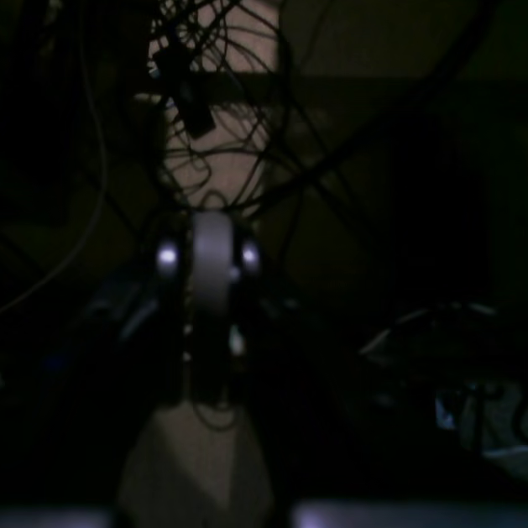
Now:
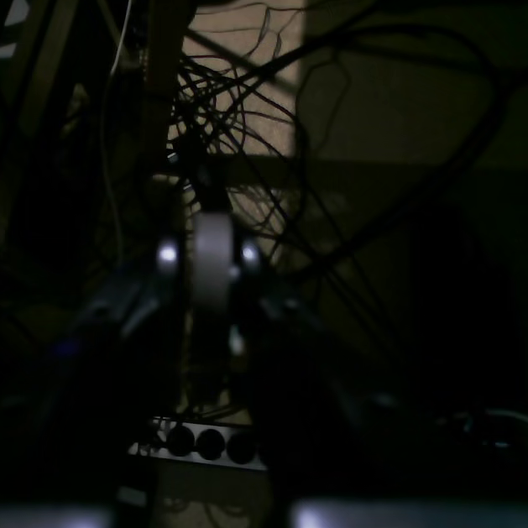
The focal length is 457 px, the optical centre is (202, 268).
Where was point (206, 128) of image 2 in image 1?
[189, 44]
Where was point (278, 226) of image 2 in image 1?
[260, 142]
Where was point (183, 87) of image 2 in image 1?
[164, 0]
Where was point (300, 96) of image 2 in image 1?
[284, 9]
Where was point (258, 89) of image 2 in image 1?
[242, 2]
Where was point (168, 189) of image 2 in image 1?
[150, 107]
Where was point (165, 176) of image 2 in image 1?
[148, 95]
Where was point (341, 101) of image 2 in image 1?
[325, 14]
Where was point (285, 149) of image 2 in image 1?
[269, 65]
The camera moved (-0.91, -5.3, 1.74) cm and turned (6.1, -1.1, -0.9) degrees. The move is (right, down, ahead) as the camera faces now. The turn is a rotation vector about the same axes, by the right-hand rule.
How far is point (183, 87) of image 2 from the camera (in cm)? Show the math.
Match in image 1: (164, 0)
Lens distortion: small
With the camera's turn undone = (164, 0) rotated by (-6.1, 1.1, 0.9) degrees = (178, 62)
Parallax in y = 62 - 87 = -25 px
Pixels from centre = 62 - 268 = -206 px
Depth = (focal length * move down - pixels from centre * move ahead) / parallax = (457 * (-5.3) - (-206) * 1.74) / (-25) = (-2422.1 - (-358.44)) / (-25) = -2063.66 / (-25) = 82.5 cm
